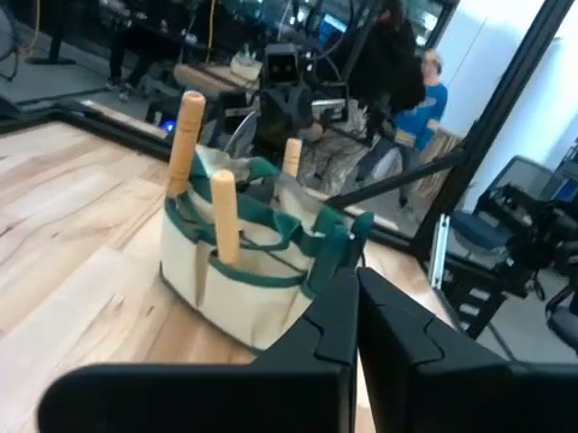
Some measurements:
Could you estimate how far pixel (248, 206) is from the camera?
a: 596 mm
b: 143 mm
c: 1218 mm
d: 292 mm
d
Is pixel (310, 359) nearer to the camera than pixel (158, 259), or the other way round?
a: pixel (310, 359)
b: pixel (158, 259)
a
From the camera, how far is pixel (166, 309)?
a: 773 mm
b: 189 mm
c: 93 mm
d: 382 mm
d
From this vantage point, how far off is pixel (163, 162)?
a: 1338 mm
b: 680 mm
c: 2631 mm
b
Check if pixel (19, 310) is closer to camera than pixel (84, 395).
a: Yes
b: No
b
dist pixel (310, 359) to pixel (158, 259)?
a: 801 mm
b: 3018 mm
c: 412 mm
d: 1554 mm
c
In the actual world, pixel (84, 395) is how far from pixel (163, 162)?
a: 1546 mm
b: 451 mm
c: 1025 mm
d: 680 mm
d
